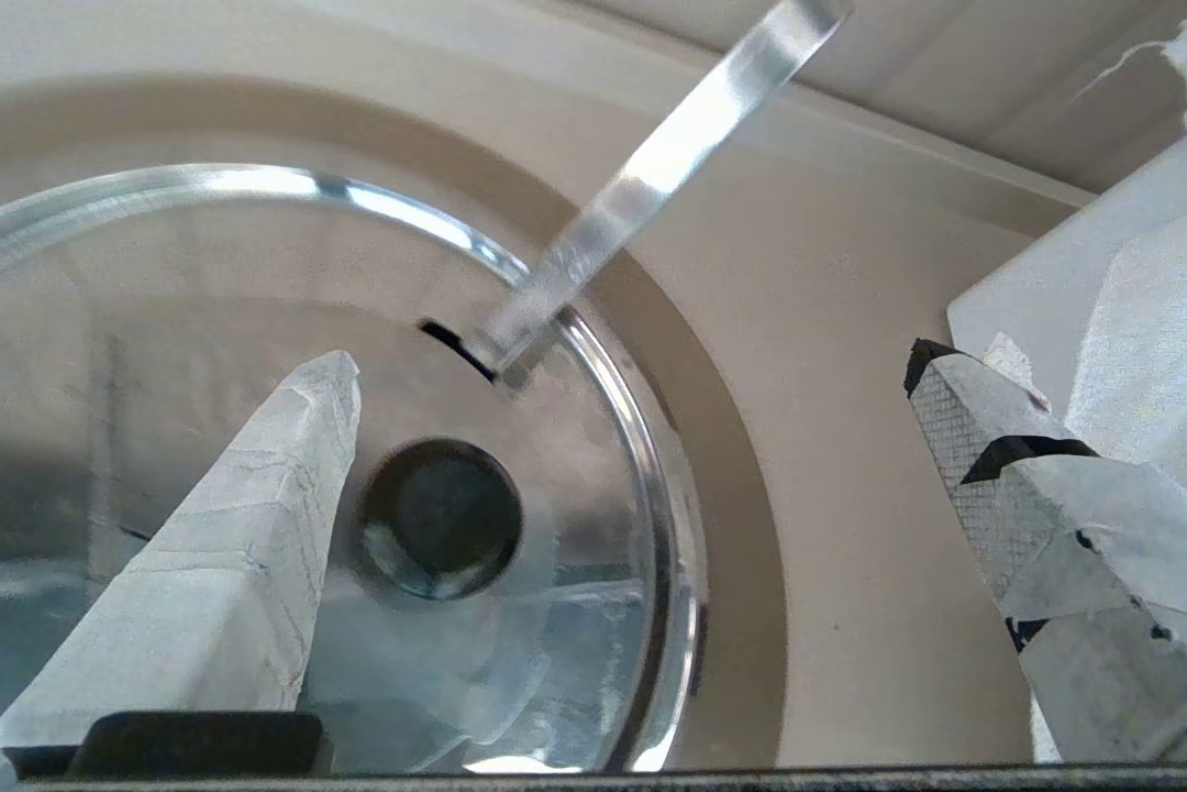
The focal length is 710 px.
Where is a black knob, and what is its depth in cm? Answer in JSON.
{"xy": [441, 517], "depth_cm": 20.2}
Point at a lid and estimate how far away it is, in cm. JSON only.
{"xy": [150, 287], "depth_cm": 20.1}
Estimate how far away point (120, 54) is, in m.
0.23
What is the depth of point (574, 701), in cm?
20.5
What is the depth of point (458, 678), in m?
0.20
